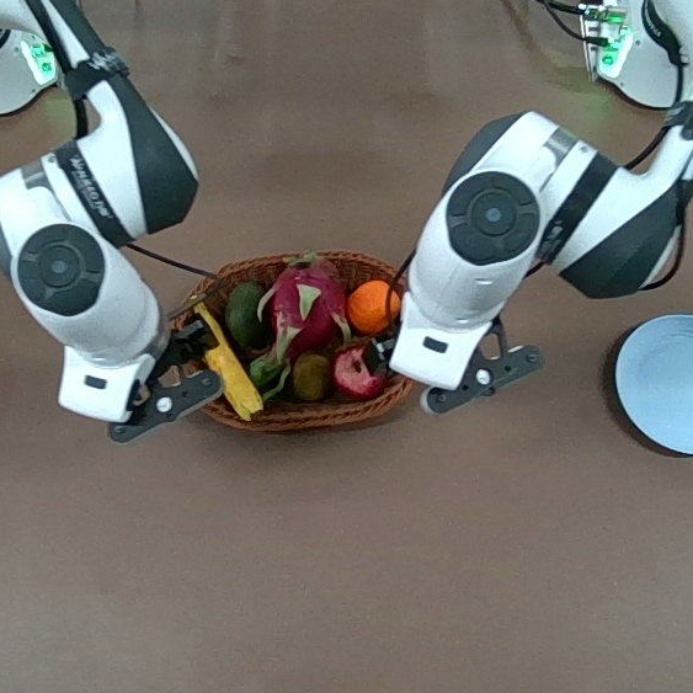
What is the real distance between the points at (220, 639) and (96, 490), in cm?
25.6
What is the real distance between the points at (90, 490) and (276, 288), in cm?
36.5
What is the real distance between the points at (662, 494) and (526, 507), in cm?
18.2
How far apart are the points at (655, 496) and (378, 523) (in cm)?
36.6
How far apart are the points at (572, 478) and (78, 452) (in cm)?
66.4
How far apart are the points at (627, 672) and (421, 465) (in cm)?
35.1
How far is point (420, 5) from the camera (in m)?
1.342
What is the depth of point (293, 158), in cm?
124.3
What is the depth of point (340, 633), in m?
1.010
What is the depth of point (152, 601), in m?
1.029
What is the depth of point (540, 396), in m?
1.112
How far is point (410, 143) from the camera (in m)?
1.258
